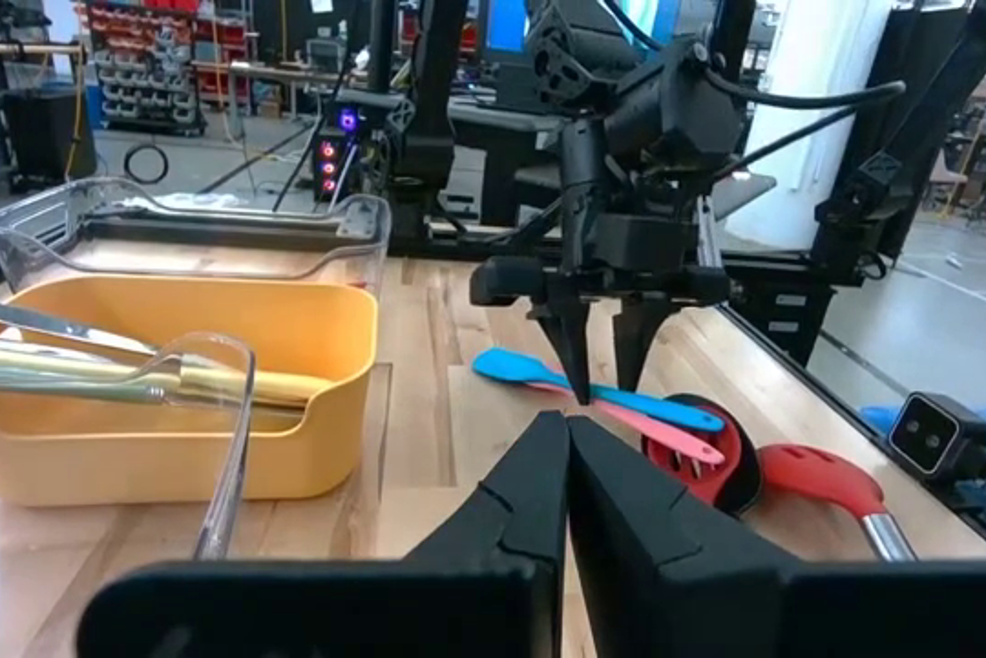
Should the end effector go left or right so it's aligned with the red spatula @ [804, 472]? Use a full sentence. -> To grasp the red spatula @ [804, 472], the jaws have to slide right.
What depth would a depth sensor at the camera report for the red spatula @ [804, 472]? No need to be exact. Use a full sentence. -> The distance from the camera to the red spatula @ [804, 472] comes out to 0.37 m.
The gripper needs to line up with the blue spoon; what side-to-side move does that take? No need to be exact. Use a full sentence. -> The left/right displacement of the blue spoon relative to the tool tip is 0.02 m to the left.
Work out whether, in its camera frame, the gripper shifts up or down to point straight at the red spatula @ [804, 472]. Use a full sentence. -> For pointing at the red spatula @ [804, 472], the required shift in the wrist image is down.
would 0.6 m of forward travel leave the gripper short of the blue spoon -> No
